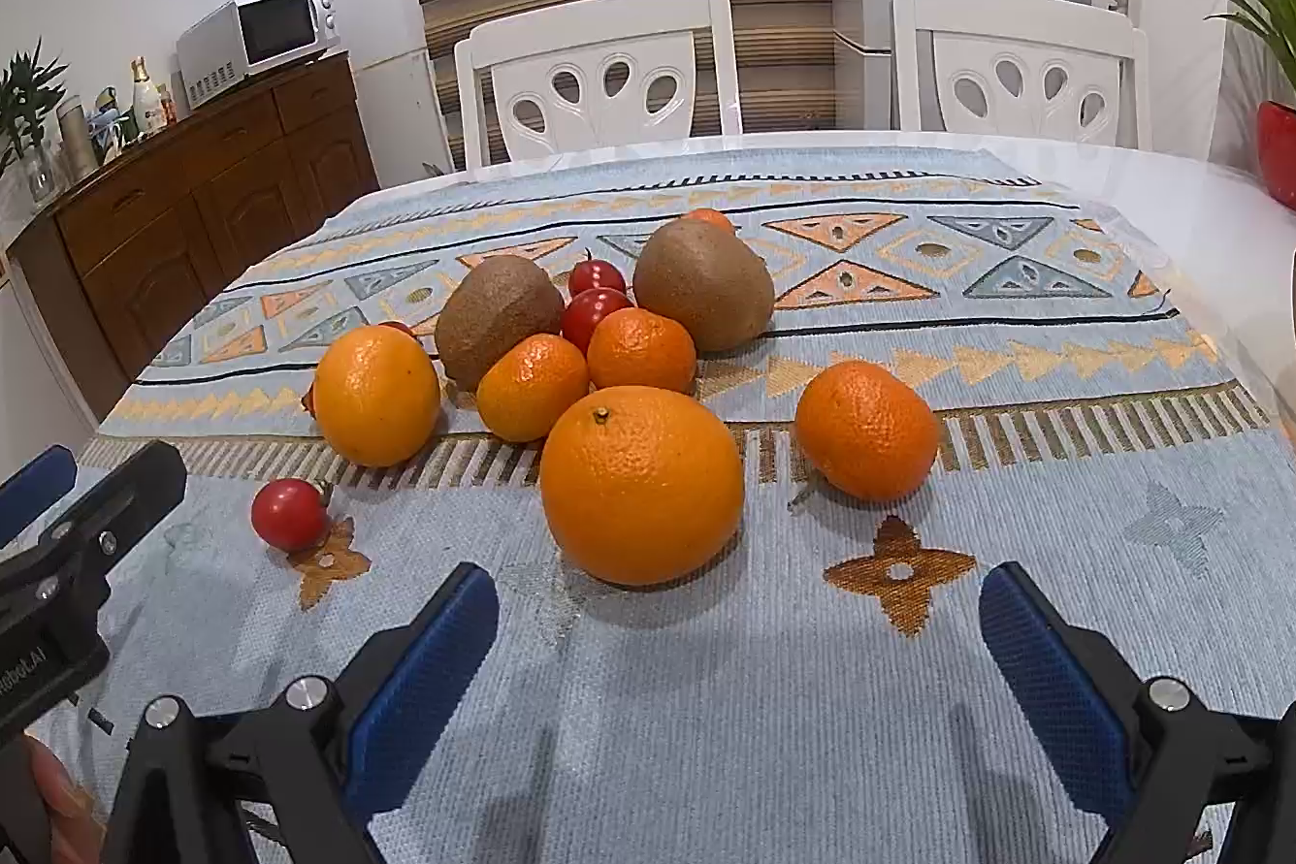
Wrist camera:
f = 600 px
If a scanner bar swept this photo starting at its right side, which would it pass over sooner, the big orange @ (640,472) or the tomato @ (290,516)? the big orange
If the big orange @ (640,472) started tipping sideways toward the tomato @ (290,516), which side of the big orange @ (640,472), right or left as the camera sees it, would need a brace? left
